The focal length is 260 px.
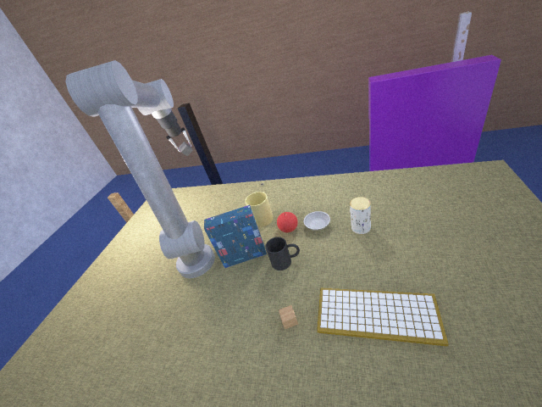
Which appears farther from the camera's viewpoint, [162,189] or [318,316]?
[162,189]

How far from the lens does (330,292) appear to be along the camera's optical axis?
771 mm

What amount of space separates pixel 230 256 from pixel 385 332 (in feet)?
1.722

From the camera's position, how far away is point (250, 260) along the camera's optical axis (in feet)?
3.147

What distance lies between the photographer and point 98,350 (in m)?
0.818

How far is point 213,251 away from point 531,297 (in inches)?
37.49

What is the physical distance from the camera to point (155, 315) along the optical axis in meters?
0.871

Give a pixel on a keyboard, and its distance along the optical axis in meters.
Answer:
(381,315), 0.686 meters

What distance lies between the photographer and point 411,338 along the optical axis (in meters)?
0.632

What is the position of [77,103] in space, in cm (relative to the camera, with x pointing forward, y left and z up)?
(65.4, 47.9, 24.6)

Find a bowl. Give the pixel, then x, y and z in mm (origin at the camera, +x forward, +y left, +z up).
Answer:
[317, 220], at (1033, -180, -68)

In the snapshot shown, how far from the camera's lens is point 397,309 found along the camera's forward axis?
0.690m

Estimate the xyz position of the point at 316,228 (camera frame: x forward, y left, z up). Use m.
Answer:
(1.002, -0.172, -0.095)

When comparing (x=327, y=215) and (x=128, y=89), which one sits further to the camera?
(x=327, y=215)

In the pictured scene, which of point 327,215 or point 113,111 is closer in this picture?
point 113,111

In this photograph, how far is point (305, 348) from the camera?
0.684 meters

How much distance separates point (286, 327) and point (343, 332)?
152mm

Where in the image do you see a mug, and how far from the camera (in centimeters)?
(281,257), 85.5 centimeters

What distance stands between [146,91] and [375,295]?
3.114 ft

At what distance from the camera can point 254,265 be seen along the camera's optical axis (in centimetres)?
93.6

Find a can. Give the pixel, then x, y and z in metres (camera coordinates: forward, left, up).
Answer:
(360, 215), at (0.877, -0.296, -0.041)
